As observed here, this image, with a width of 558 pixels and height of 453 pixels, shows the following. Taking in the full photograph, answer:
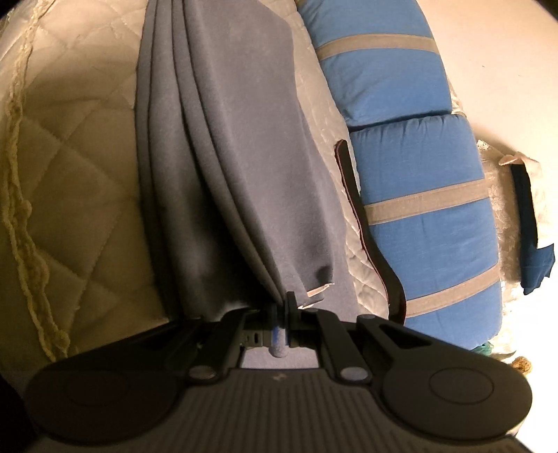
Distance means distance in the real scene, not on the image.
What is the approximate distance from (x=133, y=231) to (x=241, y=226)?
0.052 meters

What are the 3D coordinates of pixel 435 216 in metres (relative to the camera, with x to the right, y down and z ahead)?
(0.333, -0.039, 0.469)

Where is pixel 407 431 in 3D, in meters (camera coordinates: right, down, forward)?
(0.025, 0.038, 0.034)

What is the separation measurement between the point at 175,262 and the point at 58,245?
0.056m

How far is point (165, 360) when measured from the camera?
0.058m

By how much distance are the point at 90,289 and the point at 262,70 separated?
18.0 centimetres

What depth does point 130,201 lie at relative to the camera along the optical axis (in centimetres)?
10.8

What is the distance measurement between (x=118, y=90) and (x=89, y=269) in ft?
0.300

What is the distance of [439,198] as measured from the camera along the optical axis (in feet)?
1.521

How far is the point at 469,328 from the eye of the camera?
46.7 centimetres

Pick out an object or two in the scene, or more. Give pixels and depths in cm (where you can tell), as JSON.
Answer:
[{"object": "grey garment", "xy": [237, 146]}, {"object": "small pale tag", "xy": [315, 291]}, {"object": "quilted cream bedspread", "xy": [80, 194], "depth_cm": 8.7}]

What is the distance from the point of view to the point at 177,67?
110mm

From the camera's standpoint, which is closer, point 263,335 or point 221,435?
point 221,435

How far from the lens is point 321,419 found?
0.133ft

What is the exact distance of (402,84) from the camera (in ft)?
1.503

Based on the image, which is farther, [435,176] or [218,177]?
[435,176]

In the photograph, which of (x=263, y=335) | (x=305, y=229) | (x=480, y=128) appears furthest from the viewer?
(x=480, y=128)

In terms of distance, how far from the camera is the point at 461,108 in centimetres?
54.0
